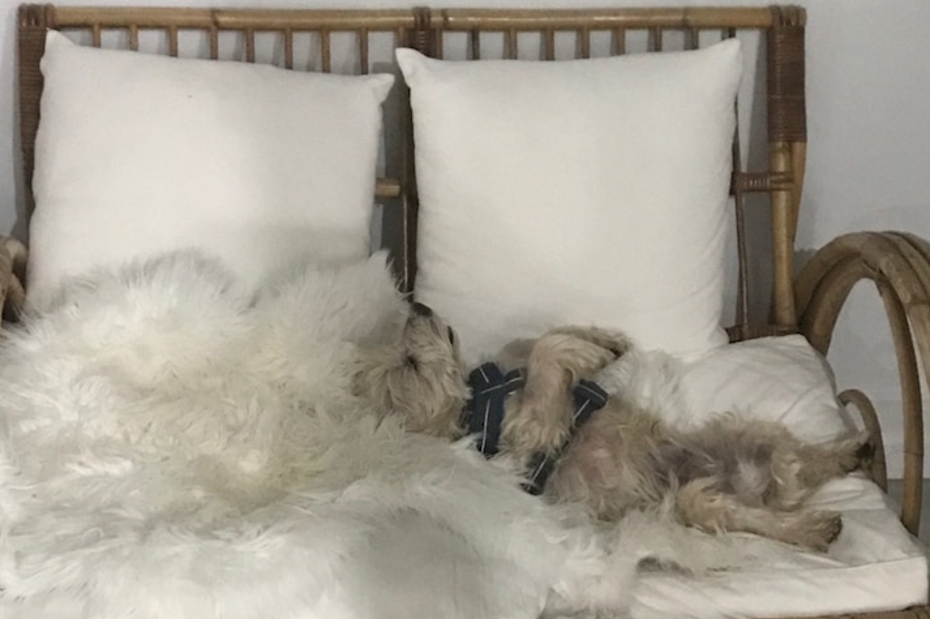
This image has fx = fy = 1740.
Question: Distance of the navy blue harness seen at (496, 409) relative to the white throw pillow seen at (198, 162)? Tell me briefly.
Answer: ~0.54 metres

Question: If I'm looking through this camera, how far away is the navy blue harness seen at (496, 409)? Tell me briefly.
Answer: I'd estimate 2.18 metres.

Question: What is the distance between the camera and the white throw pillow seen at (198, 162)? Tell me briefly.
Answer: The white throw pillow seen at (198, 162) sits about 2.34 metres away.

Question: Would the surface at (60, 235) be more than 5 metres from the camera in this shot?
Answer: no

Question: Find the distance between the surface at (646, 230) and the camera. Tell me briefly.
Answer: Its depth is about 2.39 metres.

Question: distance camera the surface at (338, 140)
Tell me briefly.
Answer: Roughly 2.39 metres from the viewpoint.

